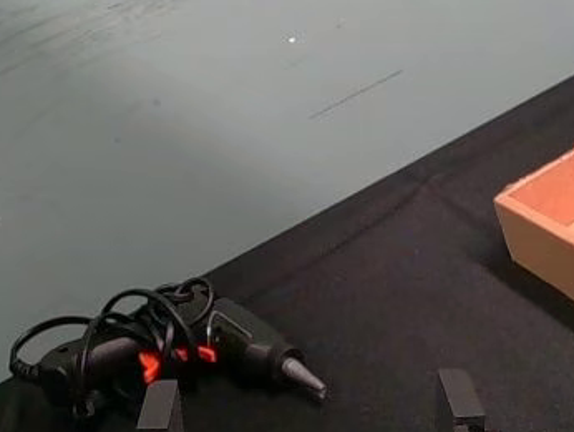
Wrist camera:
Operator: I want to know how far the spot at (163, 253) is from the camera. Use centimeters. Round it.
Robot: 74 centimeters.
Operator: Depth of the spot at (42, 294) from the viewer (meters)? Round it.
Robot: 0.72 meters.
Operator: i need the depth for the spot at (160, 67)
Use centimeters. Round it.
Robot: 66 centimeters.
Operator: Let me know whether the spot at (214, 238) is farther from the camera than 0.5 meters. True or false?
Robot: True.
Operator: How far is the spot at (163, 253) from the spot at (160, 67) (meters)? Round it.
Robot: 0.21 meters.
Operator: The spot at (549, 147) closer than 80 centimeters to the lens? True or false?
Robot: True.
